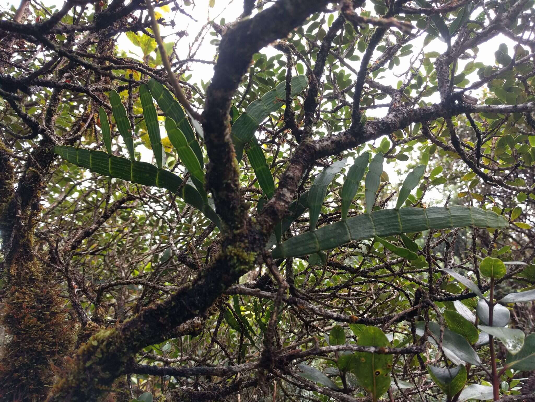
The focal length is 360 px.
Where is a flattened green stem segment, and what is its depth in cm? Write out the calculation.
Pixel: (387, 226)
Edge pixels: (273, 250), (502, 216)
Span in the image = √((502 - 273)² + (250 - 216)²) = 232 px
Physical span ≈ 18.0 cm
Depth = focal length · physical span / span in the image = 360 · 18.0 / 232 = 27.9 cm
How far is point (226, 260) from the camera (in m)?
0.245
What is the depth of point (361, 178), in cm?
29.7
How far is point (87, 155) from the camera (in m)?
0.294
